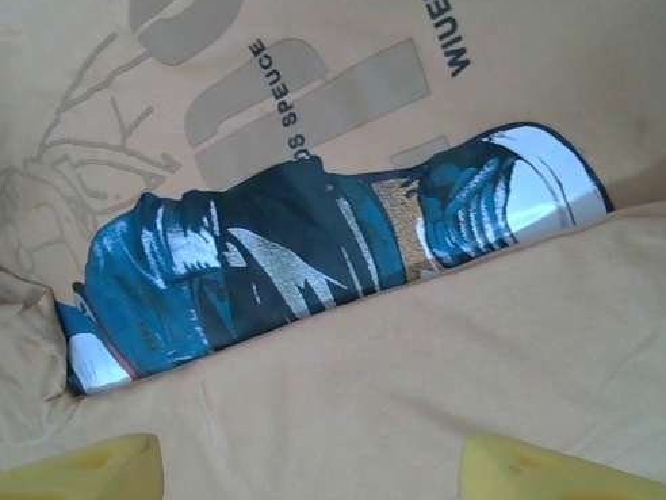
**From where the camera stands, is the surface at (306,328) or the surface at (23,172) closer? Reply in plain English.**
Should be the surface at (306,328).

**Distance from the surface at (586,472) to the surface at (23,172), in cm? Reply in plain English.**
Somewhere around 30.0 cm.

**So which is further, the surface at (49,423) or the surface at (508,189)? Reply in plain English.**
That would be the surface at (49,423).

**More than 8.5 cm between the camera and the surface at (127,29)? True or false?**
True.

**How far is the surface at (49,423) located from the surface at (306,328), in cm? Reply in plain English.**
Straight line: 25.8 cm.

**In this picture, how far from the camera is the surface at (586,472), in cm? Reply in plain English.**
The surface at (586,472) sits about 7.5 cm away.

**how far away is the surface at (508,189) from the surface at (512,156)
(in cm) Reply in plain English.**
roughly 0.9 cm

